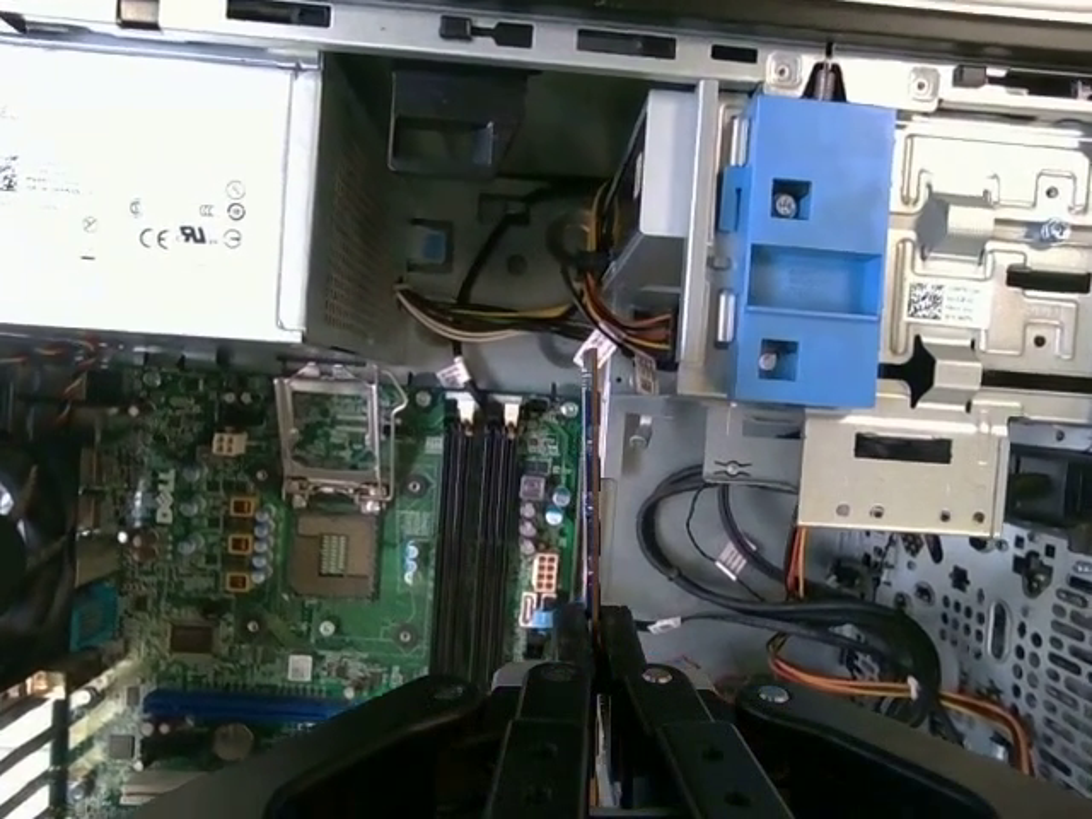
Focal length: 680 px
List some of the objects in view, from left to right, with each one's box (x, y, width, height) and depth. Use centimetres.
black cooling fan: [0, 440, 75, 248], 25.9 cm
green motherboard: [70, 369, 512, 448], 33.0 cm
black cable: [636, 466, 304, 259], 29.0 cm
black cable: [636, 613, 226, 37], 31.2 cm
black cable: [718, 485, 67, 99], 31.8 cm
blue plastic drive bracket: [718, 96, 178, 312], 18.1 cm

